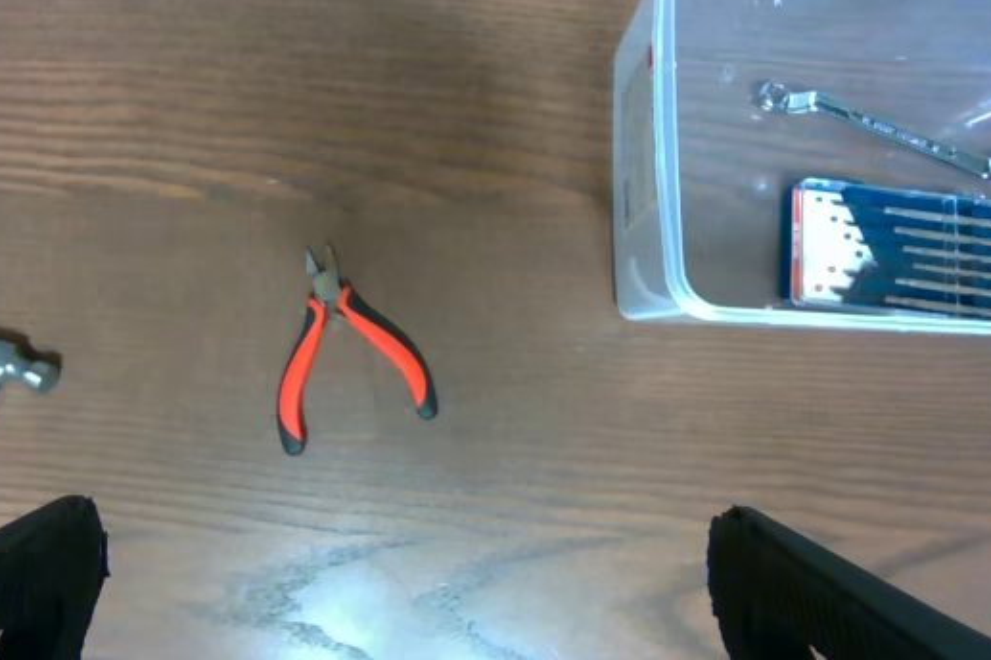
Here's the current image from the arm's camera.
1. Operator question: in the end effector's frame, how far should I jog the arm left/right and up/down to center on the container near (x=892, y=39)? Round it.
right 29 centimeters, up 6 centimeters
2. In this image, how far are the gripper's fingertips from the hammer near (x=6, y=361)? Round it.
30 centimeters
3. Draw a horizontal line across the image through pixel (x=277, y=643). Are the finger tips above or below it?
above
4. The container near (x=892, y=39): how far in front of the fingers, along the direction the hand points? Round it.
33 centimeters
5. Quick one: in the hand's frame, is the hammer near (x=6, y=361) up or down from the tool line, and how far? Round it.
down 9 centimeters
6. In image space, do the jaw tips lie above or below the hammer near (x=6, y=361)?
below
